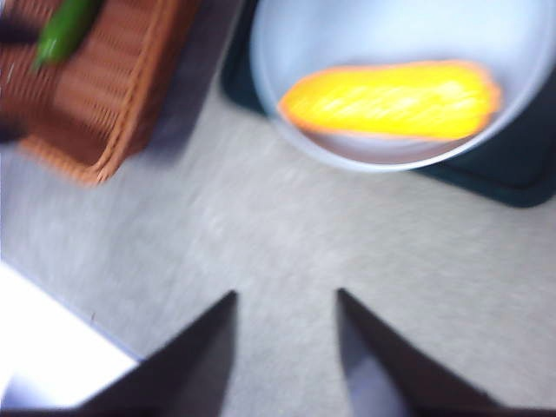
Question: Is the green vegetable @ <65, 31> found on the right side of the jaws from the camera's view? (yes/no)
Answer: no

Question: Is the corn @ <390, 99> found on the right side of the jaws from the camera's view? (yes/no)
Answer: yes

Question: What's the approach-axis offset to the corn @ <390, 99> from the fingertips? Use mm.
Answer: 146 millimetres

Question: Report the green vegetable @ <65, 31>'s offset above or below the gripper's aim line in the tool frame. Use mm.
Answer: up 93 millimetres

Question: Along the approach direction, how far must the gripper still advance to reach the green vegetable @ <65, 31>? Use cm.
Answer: 30.4 centimetres

